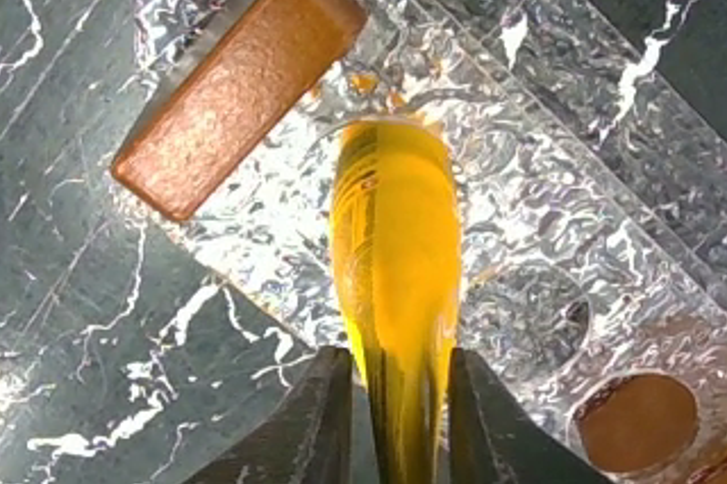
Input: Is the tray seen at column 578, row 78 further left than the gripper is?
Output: no
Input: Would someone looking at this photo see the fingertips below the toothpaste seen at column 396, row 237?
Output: Yes.
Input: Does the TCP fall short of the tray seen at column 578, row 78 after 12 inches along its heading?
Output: no
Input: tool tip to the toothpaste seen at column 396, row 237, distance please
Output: 24 millimetres in a straight line.
